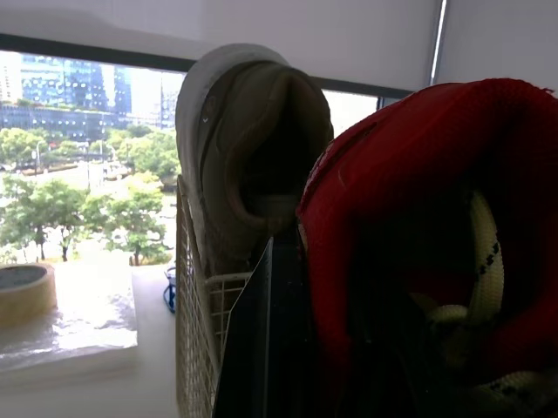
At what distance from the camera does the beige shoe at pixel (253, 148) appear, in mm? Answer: 167 mm
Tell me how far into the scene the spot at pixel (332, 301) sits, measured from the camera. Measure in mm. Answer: 59 mm
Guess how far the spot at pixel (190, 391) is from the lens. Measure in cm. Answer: 26 cm
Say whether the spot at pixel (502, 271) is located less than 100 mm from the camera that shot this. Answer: yes
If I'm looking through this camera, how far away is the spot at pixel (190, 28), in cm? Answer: 76 cm
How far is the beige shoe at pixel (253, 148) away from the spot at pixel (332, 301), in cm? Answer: 12 cm
